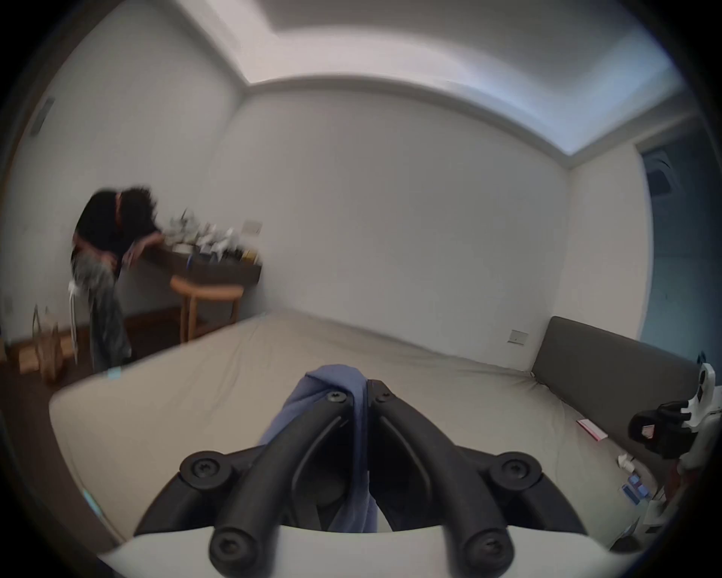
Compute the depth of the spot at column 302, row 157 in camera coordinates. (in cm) Its depth is about 139.8 cm.
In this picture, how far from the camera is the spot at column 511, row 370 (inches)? It's 50.8 in away.
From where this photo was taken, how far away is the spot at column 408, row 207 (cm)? 135.2 cm.
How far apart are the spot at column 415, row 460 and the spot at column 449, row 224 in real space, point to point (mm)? About 1490 mm, straight-line.
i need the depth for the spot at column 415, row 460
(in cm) 5.3 cm.
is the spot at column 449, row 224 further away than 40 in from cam Yes.
